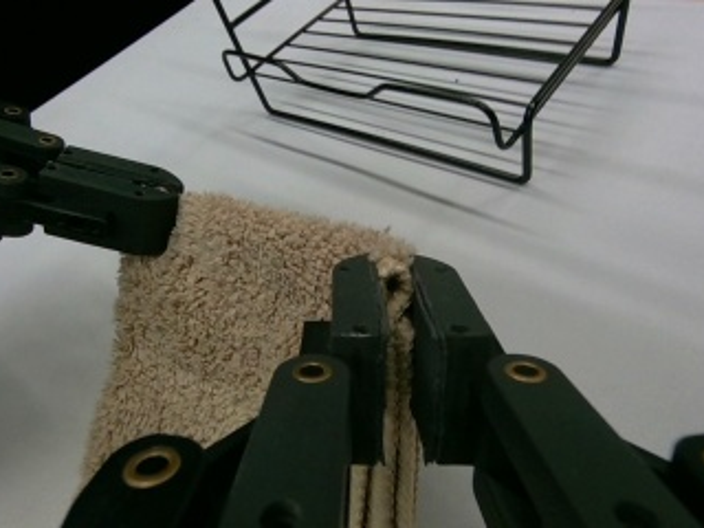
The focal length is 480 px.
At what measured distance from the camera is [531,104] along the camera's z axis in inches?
8.14

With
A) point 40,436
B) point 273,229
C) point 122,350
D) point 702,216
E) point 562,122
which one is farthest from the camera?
point 562,122

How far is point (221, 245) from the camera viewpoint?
0.506 feet

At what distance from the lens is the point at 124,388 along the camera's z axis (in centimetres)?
17.2

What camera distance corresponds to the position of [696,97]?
0.789 ft

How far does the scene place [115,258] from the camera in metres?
0.290

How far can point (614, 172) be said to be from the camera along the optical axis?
0.739 feet

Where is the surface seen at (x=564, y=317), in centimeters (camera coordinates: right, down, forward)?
(8.3, 2.1, 18.7)

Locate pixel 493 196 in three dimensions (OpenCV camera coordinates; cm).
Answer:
(7.0, -3.3, 23.6)

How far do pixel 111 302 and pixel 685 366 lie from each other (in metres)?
0.269

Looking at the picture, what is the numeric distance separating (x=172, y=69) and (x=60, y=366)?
1.025 feet

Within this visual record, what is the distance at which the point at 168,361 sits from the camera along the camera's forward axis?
0.168 m

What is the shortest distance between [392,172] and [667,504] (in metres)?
0.236

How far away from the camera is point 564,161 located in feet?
0.782

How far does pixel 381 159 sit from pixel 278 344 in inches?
6.49

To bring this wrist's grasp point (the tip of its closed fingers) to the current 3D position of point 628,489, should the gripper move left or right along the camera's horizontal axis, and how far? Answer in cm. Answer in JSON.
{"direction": "right", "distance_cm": 1.9}

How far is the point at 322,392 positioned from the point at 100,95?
0.497 m

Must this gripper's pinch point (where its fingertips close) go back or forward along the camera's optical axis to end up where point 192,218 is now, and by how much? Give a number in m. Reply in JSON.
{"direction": "forward", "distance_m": 0.046}

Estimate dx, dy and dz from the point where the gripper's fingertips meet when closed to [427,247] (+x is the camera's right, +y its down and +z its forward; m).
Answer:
(0.028, -0.014, 0.115)

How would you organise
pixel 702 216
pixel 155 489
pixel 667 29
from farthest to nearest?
pixel 667 29 > pixel 702 216 > pixel 155 489

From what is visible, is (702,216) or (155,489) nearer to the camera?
(155,489)

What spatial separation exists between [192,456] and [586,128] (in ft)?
0.842

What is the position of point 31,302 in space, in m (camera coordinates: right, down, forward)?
(-0.193, 0.023, 0.285)

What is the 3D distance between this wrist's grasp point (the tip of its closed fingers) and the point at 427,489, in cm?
8.7

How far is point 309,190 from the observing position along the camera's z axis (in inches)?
10.98

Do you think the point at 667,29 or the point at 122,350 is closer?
the point at 122,350

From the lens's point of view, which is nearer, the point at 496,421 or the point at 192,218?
the point at 496,421
